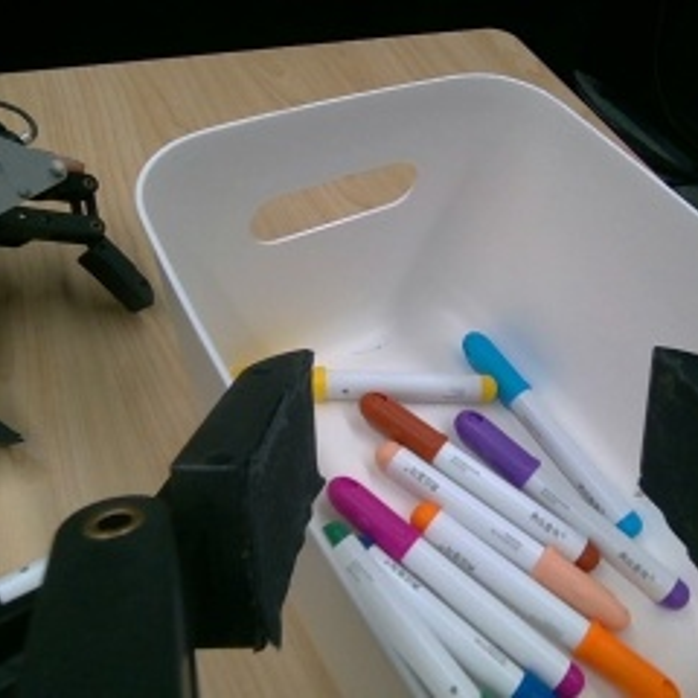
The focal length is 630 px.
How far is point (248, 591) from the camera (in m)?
0.07
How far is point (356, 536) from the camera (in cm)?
27.6
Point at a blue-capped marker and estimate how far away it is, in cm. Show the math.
Position in the image: (484, 356)
Edges: (466, 336), (636, 534)
Apparent size = sqrt((636 - 466)^2 + (534 - 336)^2) = 261 px
True size ≈ 13.4 cm
Distance from the camera = focal length * true size / apparent size = 630 * 13.4 / 261 = 32.3 cm
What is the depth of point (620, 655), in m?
0.26
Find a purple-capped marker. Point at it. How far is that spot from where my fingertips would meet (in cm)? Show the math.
Where the fingertips would meet: at (476, 386), depth ≈ 11.2 cm
Purple-capped marker: at (527, 472), depth ≈ 30.7 cm
Forward = object depth - fingertip depth = 30.7 - 11.2 = 19.5 cm
Right of the fingertips ≈ 4.0 cm
Down from the fingertips ≈ 5.3 cm
Total distance = sqrt(forward^2 + right^2 + down^2) = sqrt(19.5^2 + 4.0^2 + 5.3^2) = 20.6 cm
